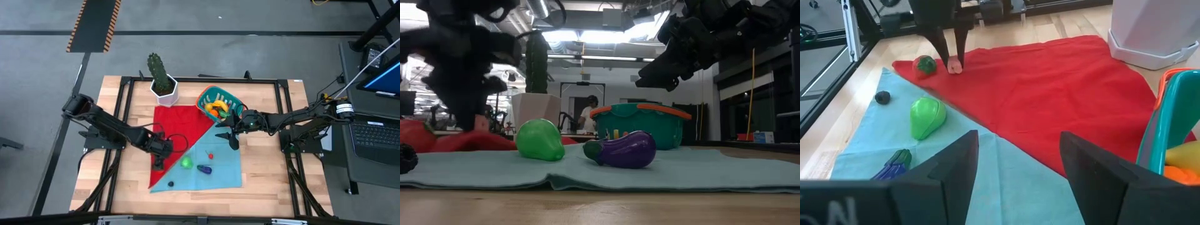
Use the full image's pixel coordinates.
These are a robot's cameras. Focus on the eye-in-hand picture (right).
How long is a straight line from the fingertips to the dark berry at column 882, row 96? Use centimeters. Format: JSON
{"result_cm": 33.0}
